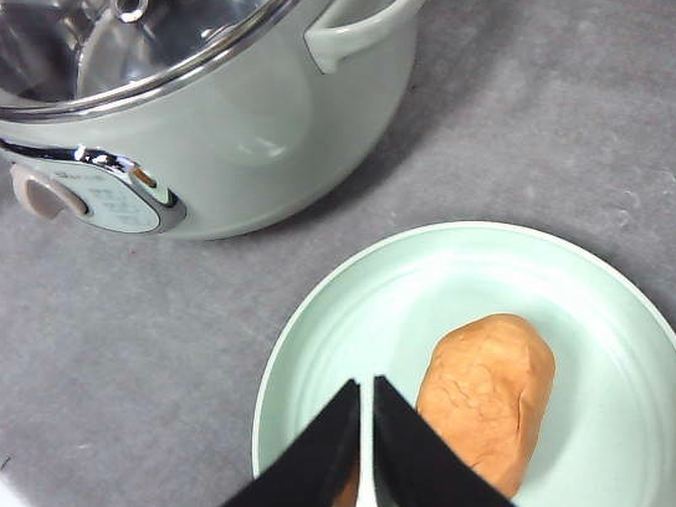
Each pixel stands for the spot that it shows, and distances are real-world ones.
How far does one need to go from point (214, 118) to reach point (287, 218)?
4.44 inches

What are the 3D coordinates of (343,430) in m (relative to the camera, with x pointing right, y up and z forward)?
(0.001, -0.031, 0.097)

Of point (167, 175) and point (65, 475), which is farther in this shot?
point (65, 475)

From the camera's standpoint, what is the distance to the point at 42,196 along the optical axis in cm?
28.3

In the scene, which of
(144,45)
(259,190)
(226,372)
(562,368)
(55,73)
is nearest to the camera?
(562,368)

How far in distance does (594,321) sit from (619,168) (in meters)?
0.091

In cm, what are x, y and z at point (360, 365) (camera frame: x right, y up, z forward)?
(1.2, -5.9, 29.4)

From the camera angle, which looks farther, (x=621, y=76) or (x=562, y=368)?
(x=621, y=76)

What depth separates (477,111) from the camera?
0.340m

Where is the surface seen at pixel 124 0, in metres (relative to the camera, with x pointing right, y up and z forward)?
(-0.142, 0.168, 0.386)

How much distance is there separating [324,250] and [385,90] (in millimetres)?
97

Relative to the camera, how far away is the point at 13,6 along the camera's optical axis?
0.336 meters

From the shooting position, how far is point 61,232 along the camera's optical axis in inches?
15.46

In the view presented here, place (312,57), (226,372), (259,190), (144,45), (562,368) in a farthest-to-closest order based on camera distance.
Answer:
(144,45), (226,372), (259,190), (562,368), (312,57)

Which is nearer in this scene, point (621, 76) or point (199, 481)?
point (199, 481)

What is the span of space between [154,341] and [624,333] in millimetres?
256

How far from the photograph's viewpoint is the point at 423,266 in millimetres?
298

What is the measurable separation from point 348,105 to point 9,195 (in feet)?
0.931

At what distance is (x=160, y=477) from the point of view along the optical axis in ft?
0.998

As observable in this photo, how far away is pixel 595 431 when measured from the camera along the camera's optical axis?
0.824ft

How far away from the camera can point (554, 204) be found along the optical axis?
0.303 m

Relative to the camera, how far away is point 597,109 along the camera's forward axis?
0.318 meters

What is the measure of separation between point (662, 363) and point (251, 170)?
8.17 inches
